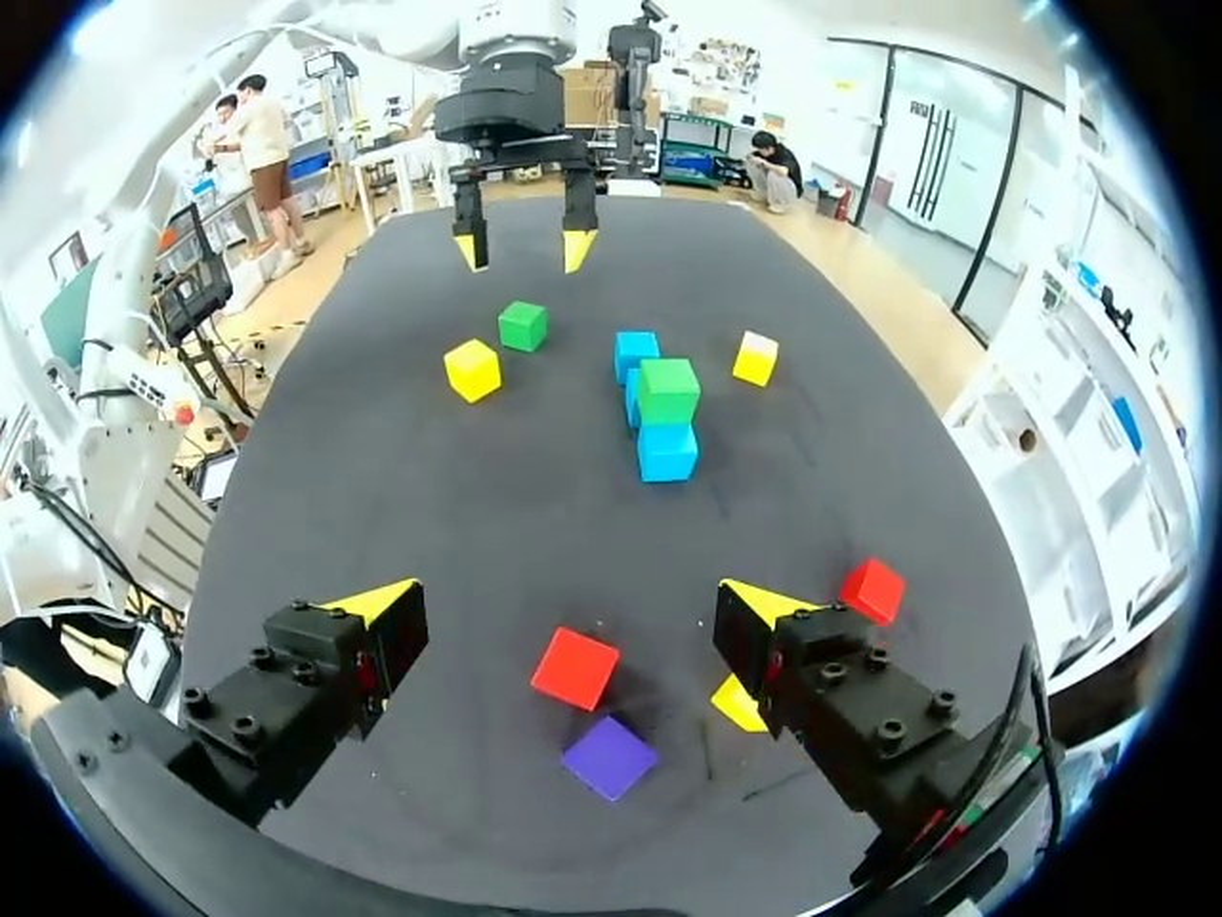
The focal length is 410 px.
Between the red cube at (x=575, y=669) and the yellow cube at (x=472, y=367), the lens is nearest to the red cube.
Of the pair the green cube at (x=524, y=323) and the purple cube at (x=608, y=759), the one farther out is the green cube.
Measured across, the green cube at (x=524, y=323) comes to 4.0cm.
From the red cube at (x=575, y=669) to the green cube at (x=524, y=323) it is 25.5cm.
